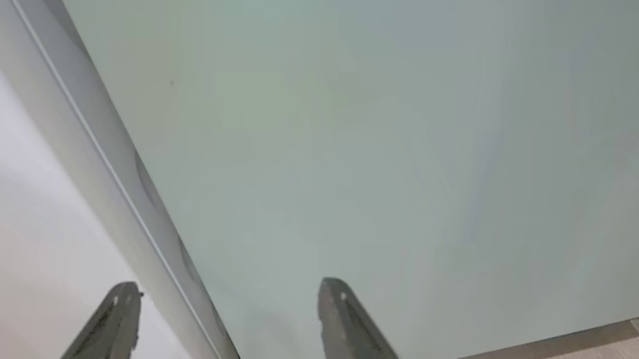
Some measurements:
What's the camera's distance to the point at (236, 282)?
0.300 metres.

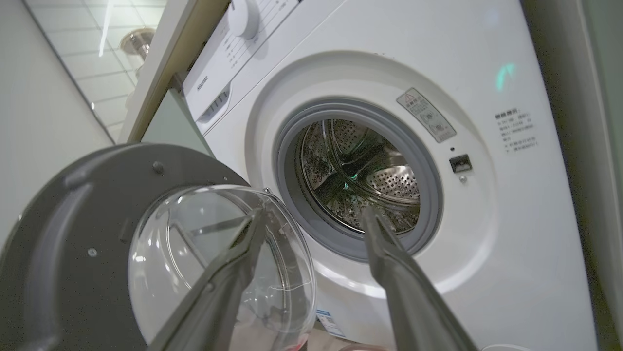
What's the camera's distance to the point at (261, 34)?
0.375 metres.

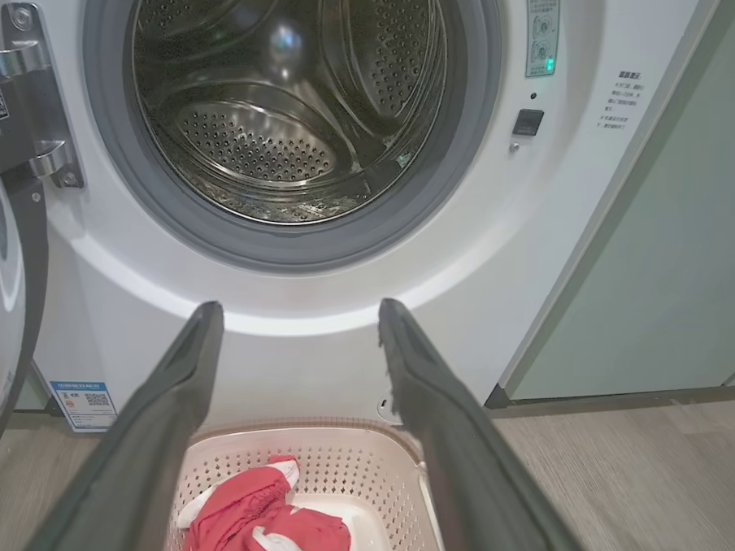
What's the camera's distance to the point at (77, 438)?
0.549 metres.

